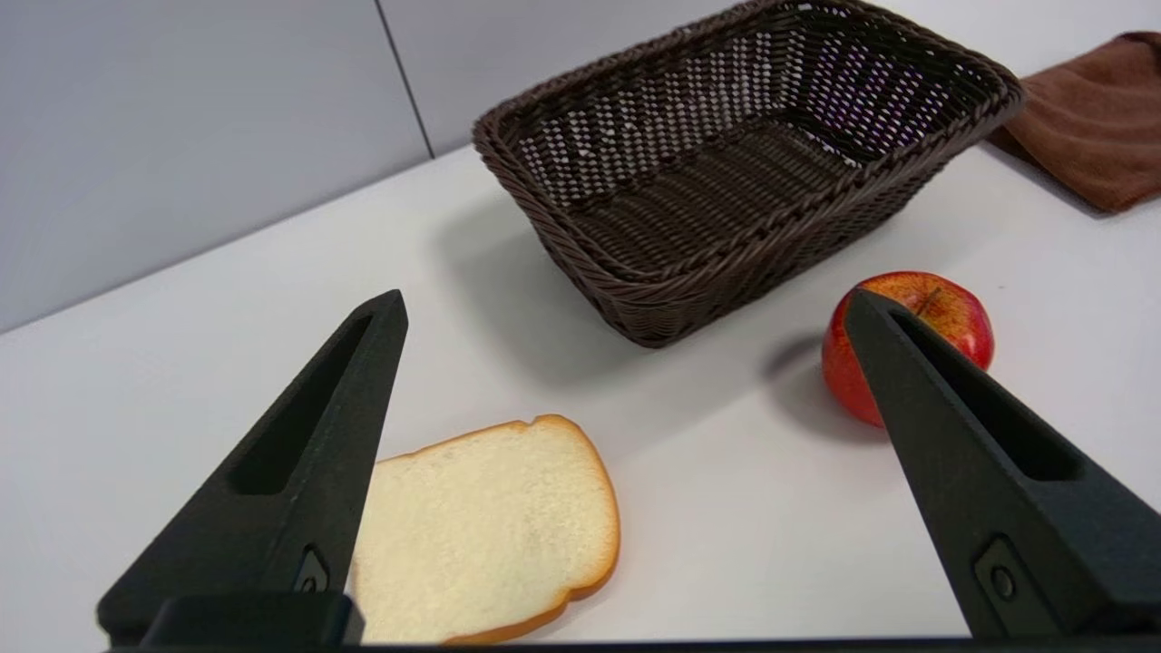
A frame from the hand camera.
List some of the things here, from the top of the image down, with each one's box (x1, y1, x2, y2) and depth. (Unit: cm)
brown wicker basket: [473, 0, 1023, 347]; 46.8 cm
brown cloth: [991, 32, 1161, 212]; 44.6 cm
red apple: [822, 271, 994, 427]; 28.5 cm
white bread slice: [352, 415, 620, 644]; 28.8 cm

